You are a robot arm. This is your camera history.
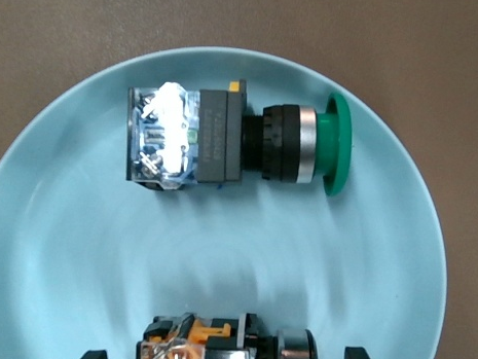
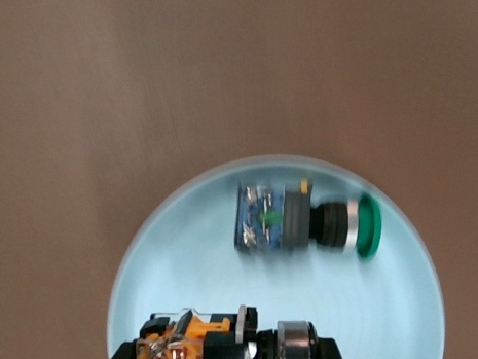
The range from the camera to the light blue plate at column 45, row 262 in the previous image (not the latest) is 166 millimetres.
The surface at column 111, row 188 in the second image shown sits 238 millimetres from the camera.
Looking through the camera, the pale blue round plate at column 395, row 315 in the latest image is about 229 millimetres away.
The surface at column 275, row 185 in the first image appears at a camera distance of 168 millimetres.
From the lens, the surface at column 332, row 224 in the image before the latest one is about 169 millimetres away.
